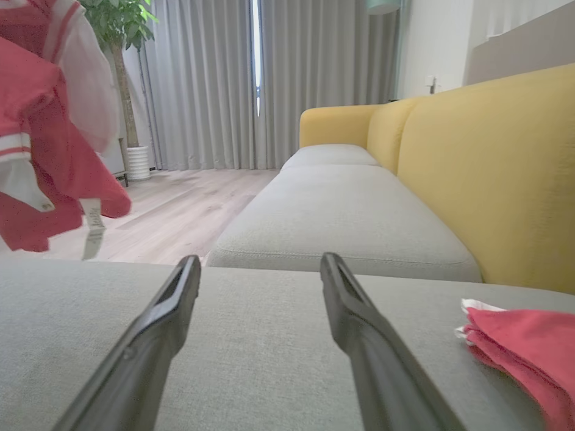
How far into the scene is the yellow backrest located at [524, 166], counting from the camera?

Its depth is about 54.9 cm.

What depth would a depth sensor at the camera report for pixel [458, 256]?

Depth: 61.1 cm.

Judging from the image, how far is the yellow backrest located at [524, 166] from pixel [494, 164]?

About 9.6 cm.

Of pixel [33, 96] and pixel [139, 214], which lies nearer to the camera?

That would be pixel [33, 96].

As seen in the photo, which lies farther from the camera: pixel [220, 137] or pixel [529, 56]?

Pixel [220, 137] is further.

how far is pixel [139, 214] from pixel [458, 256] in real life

Roughly 199.3 cm in a straight line.

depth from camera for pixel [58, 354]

It's roughly 26.3 cm from the lens.

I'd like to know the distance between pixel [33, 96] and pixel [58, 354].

Approximately 23.7 cm.

